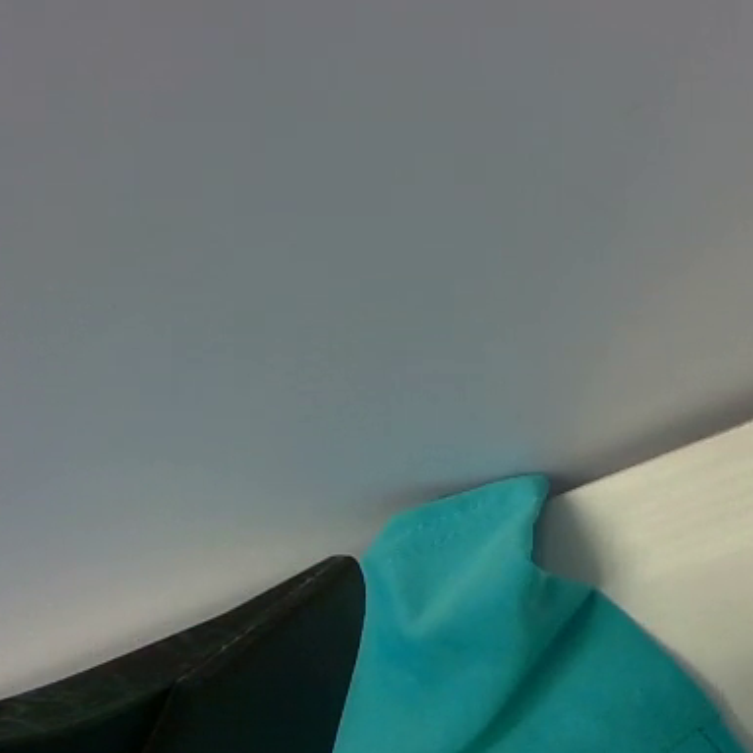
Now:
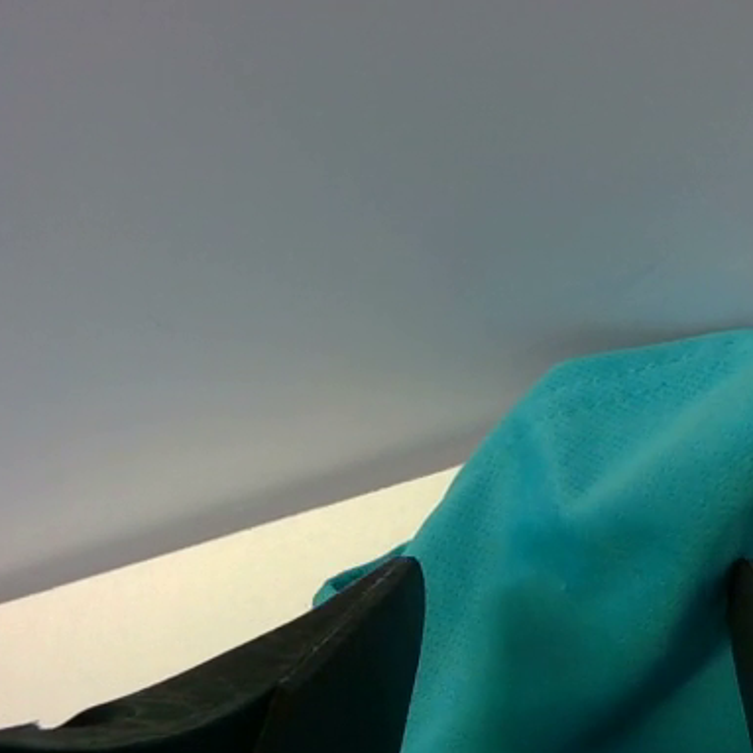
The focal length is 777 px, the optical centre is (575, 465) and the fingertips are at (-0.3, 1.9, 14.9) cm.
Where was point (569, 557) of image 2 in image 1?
[413, 659]
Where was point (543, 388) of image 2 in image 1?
[384, 537]
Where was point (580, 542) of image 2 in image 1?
[420, 649]
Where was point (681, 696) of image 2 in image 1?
out of view
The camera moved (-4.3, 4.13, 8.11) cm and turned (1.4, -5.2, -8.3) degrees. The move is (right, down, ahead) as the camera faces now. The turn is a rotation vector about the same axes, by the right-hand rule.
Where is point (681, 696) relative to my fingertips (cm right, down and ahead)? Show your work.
Match in image 1: out of view, so can't triangulate
Depth ≈ 14.2 cm
Right of the camera = (x − centre x) × depth ÷ focal length = (681 − 575) × 14.2 ÷ 777 = 1.9 cm
Down from the camera = (y − centre y) × depth ÷ focal length = (696 − 465) × 14.2 ÷ 777 = 4.2 cm
Offset = (right, down, depth) − fingertips = (1.9, 4.2, 14.2) − (-0.3, 1.9, 14.9) = (2.2, 2.3, -0.7) cm
Between the fingers? maybe
